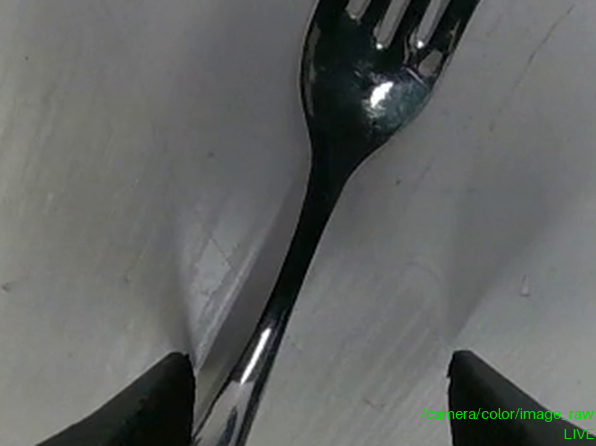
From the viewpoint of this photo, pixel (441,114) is 13.1 cm away.
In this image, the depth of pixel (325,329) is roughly 15.2 cm.
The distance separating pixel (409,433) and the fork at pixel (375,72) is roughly 8.3 cm.
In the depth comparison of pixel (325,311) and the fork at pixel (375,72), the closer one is the fork at pixel (375,72).
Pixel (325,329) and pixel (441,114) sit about 4.8 cm from each other.
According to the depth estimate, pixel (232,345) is 15.2 cm from the camera.
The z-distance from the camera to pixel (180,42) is 12.3 cm.
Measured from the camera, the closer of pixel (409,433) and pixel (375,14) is pixel (375,14).
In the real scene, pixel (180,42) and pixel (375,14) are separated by 3.0 cm, point to point.
